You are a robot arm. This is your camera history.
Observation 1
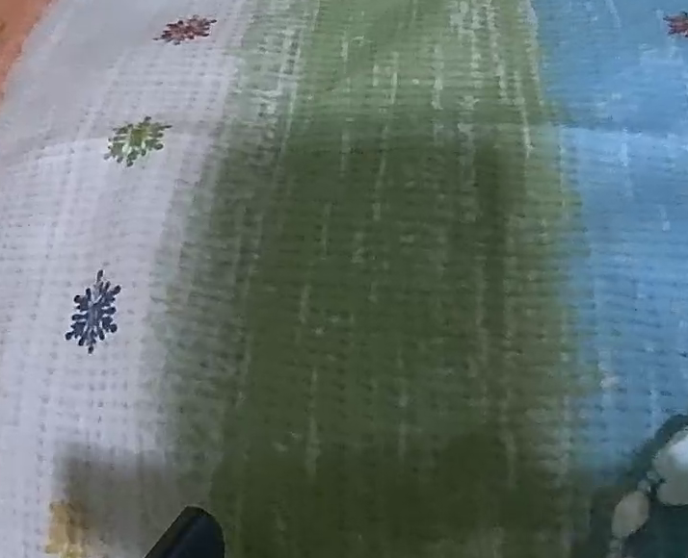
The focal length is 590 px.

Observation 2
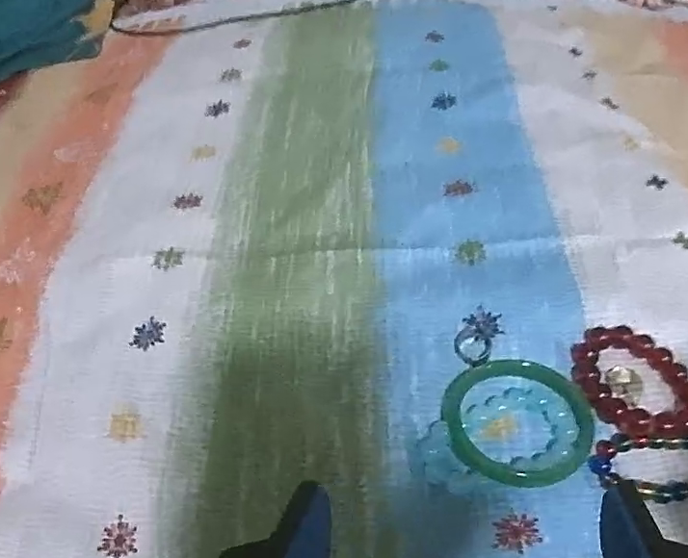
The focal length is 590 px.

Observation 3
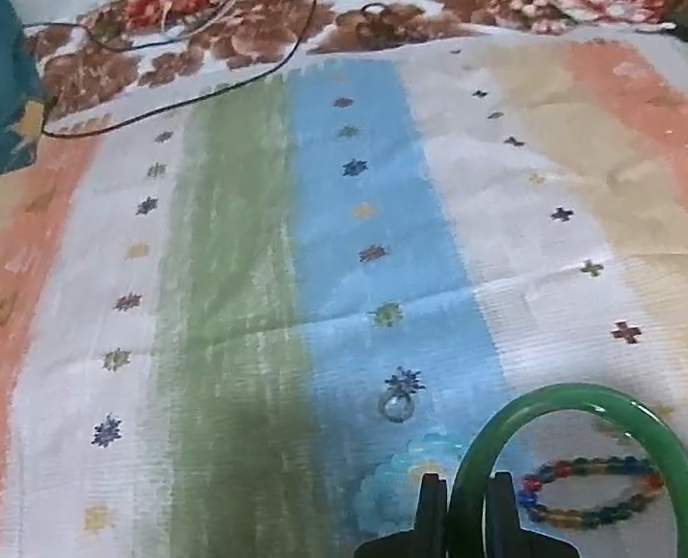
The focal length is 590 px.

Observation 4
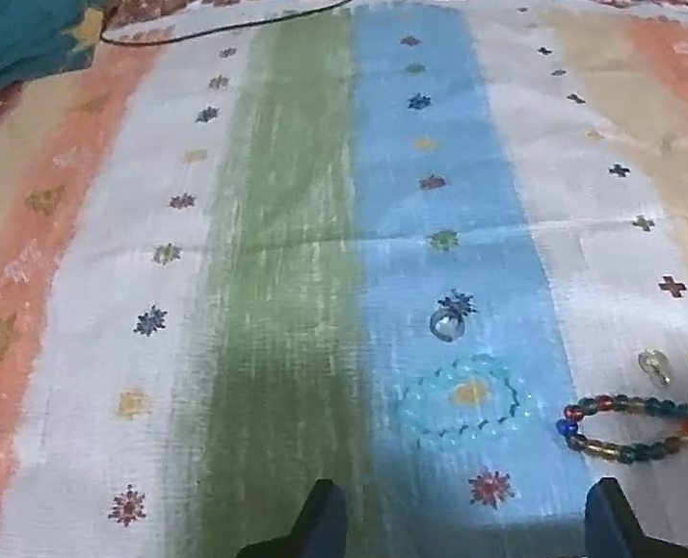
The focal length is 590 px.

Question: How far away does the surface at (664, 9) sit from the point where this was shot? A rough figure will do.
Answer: 66 cm.

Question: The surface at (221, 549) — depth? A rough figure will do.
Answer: 26 cm.

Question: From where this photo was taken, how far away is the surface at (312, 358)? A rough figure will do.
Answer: 34 cm.

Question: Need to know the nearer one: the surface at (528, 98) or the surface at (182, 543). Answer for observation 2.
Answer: The surface at (182, 543).

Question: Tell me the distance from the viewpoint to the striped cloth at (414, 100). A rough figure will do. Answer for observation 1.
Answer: 18 cm.

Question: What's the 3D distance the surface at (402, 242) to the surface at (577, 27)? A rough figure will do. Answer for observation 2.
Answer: 39 cm.

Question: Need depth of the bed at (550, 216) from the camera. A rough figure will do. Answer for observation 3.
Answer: 43 cm.

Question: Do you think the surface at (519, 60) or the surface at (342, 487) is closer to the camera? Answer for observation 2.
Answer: The surface at (342, 487).

